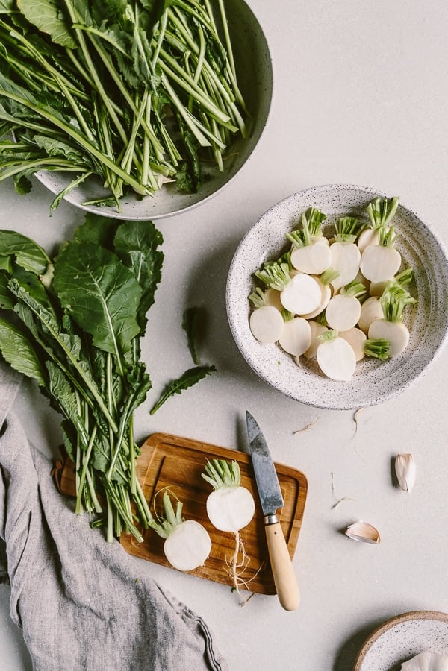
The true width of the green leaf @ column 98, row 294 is 68 millimeters.
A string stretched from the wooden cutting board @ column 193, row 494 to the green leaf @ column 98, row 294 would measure 220 millimeters.
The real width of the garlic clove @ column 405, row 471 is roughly 20 millimeters.
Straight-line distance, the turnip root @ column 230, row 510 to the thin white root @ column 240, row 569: 65 millimeters.
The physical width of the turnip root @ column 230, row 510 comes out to 44 millimeters.
